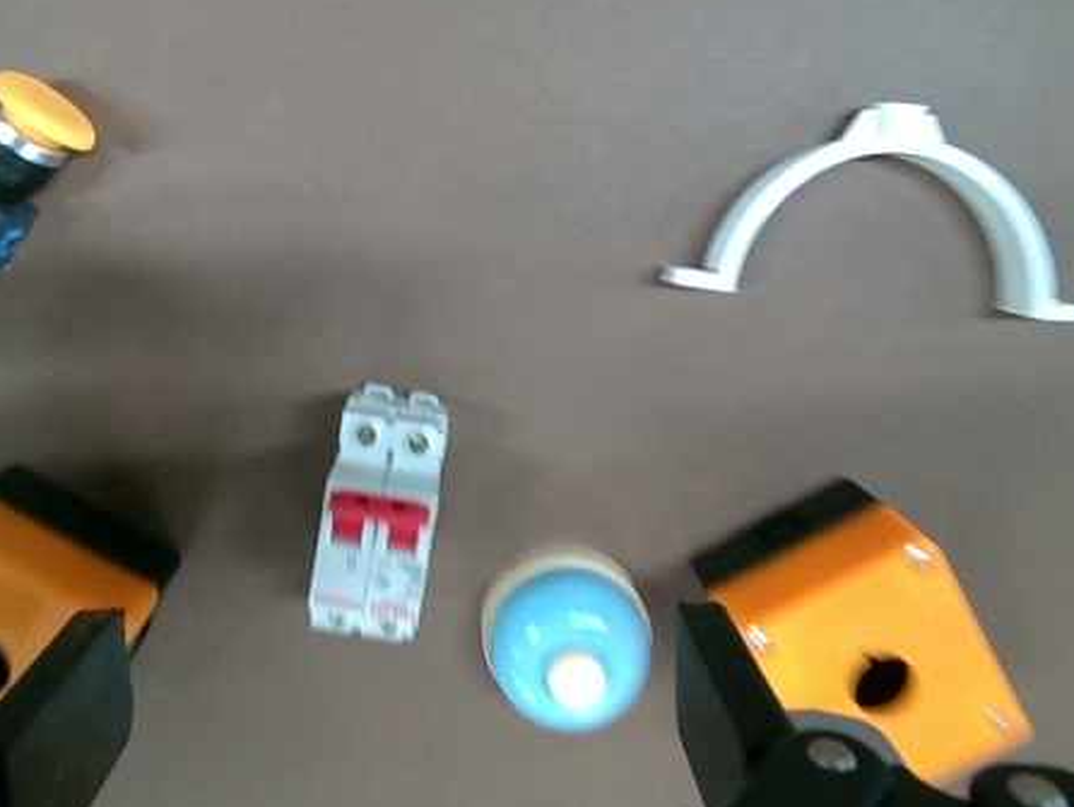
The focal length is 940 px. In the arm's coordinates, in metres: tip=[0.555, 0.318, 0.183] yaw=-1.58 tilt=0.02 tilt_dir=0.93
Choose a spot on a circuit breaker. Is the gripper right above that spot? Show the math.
Circuit breaker: pixel (384, 514)
Going straight down, the gripper lands at: (438, 397)
Gap right in the picture ≈ -0.015 m
Gap up in the picture ≈ -0.023 m
Picture right, in the arm's axes = (cos(yaw), sin(yaw)) = (cos(-1.58), sin(-1.58)) = (-0.009, -1.000)
Picture up, in the arm's axes = (-sin(yaw), cos(yaw)) = (1.000, -0.009)
Move = gap right × picture right + gap up × picture up = -0.015 × (-0.009, -1.000) + (-0.023) × (1.000, -0.009) = (-0.023, 0.015) m
Goal = tip + move = (0.555, 0.318) + (-0.023, 0.015) = (0.532, 0.333) m
Length of the move = √((-0.023)² + 0.015²) = 0.027 m
Lined up (within 0.02 m)? 0.027 ≥ 0.02, so no
